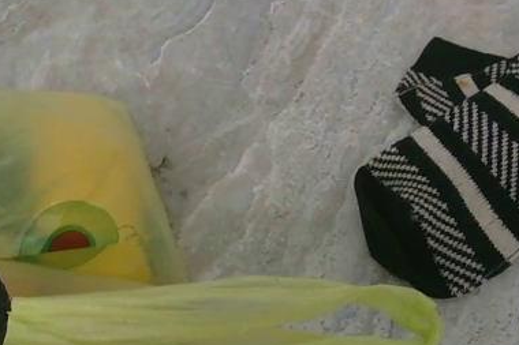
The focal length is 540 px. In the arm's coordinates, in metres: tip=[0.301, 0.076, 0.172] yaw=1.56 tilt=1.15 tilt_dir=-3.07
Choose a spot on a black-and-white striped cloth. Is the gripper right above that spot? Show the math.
Black-and-white striped cloth: pixel (507, 162)
Going straight down, the gripper lands: below the image
Offset right in the image ≈ 0.096 m
Offset up in the image ≈ 0.109 m
Image right, in the arm's axes = (cos(yaw), sin(yaw)) = (cos(1.56), sin(1.56)) = (0.011, 1.000)
Image up, in the arm's axes = (-sin(yaw), cos(yaw)) = (-1.000, 0.011)
Move = offset right × image right + offset up × image up = 0.096 × (0.011, 1.000) + 0.109 × (-1.000, 0.011) = (-0.108, 0.097) m
New position = tip + move = (0.301, 0.076) + (-0.108, 0.097) = (0.193, 0.173) m
Length of the move = √((-0.108)² + 0.097²) = 0.145 m
Lined up (within 0.02 m)? 0.145 ≥ 0.02, so no
